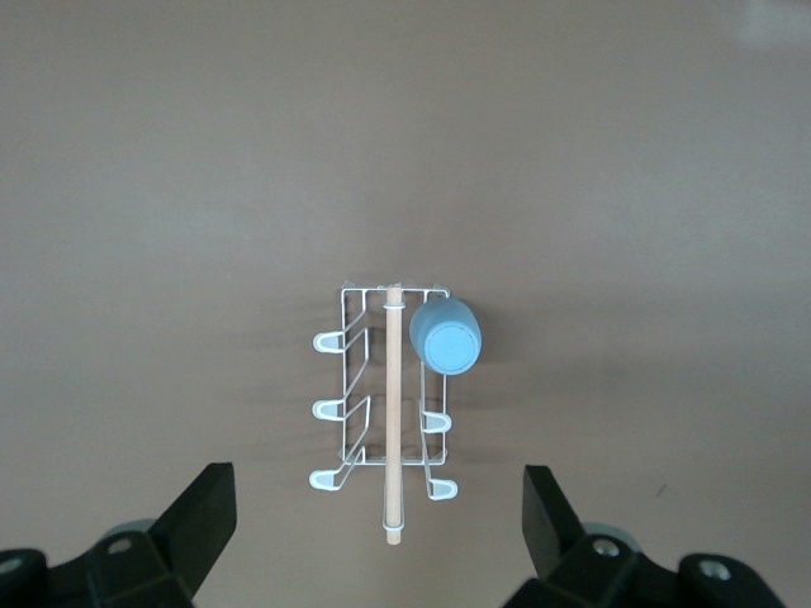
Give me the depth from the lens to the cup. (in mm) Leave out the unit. 466
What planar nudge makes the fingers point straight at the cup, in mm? right: 45; up: 11
